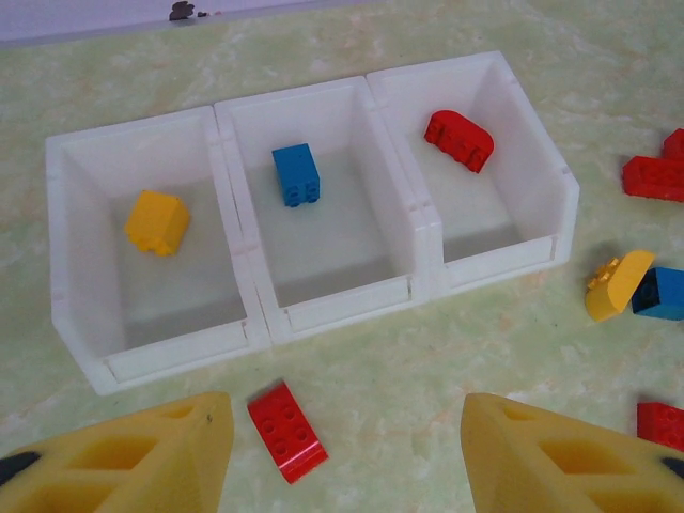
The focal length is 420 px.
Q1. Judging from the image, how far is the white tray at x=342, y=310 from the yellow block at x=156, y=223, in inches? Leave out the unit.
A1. 6.3

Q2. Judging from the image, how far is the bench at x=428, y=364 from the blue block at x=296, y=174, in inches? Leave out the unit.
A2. 7.3

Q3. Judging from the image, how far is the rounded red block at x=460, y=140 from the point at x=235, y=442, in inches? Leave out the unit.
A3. 12.2

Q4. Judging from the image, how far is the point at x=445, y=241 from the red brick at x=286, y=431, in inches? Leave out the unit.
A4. 7.9

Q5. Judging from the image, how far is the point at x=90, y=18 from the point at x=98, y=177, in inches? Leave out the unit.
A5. 9.6

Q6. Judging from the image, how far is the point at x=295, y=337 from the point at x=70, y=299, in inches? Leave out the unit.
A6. 5.7

